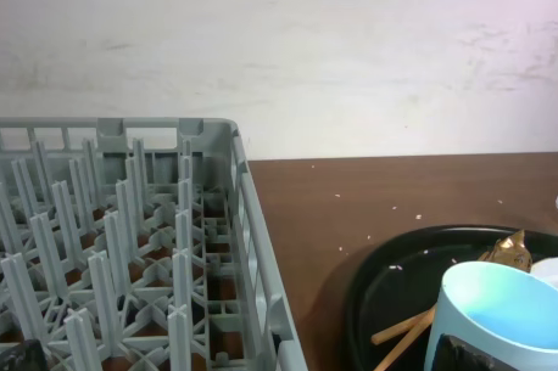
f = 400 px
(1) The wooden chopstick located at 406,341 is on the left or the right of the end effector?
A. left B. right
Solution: B. right
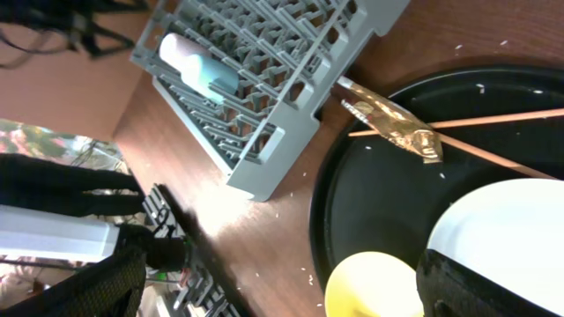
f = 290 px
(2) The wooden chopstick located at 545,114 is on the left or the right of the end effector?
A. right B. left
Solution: A. right
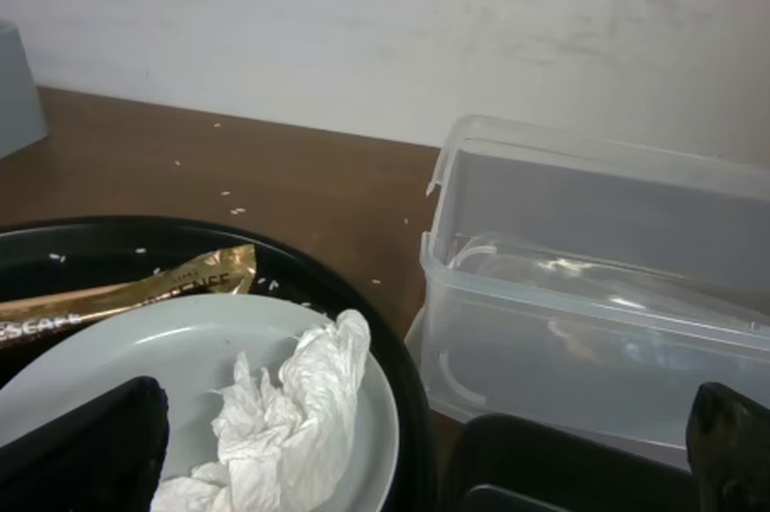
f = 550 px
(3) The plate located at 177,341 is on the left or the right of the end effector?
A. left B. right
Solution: A. left
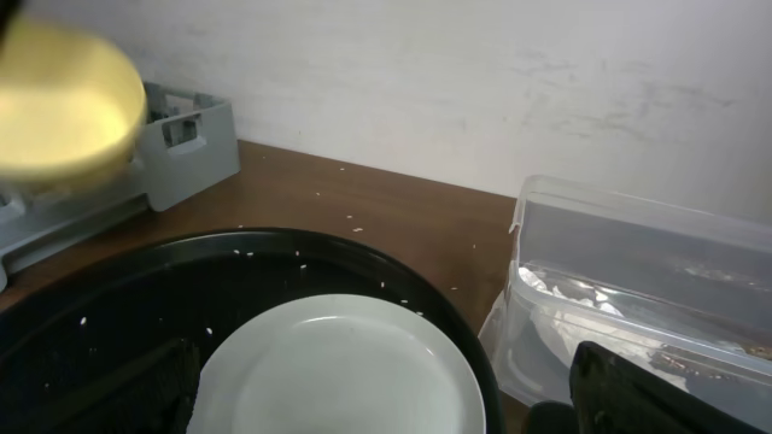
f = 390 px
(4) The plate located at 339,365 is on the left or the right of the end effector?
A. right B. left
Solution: B. left
